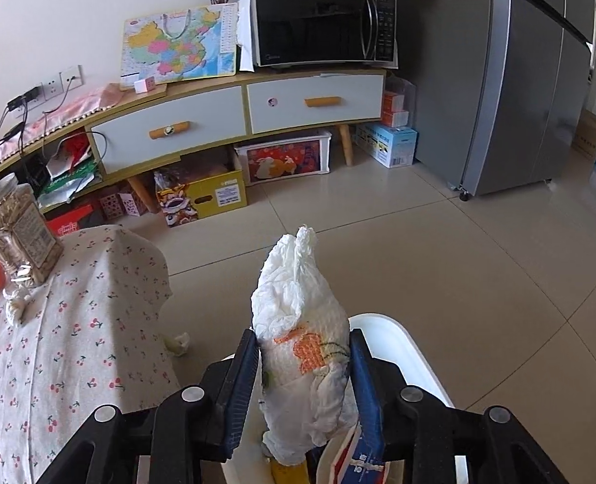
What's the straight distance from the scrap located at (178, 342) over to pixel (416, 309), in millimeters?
530 mm
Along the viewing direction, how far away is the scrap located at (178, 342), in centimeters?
55.6 cm
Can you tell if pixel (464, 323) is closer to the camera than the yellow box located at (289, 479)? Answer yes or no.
No
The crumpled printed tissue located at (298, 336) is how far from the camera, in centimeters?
10.2 cm
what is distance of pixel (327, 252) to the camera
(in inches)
30.9 in
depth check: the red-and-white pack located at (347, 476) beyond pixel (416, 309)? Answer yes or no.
No
